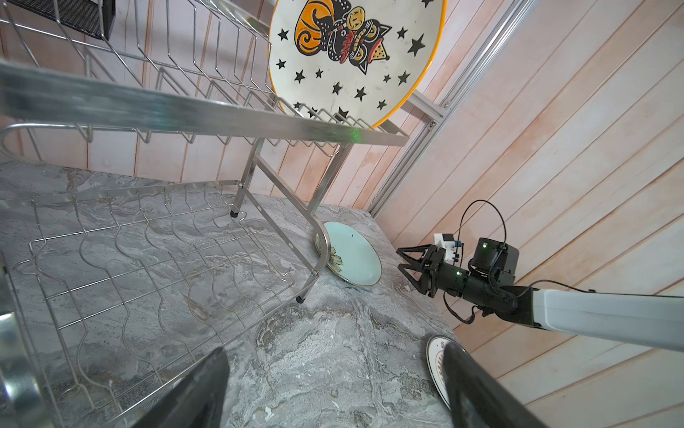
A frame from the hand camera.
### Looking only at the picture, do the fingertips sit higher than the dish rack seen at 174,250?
No.

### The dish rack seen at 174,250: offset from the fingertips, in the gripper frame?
Left by 265 millimeters / down by 132 millimeters / forward by 266 millimeters.

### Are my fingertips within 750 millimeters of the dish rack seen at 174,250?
Yes.

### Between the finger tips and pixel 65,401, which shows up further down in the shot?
Pixel 65,401.

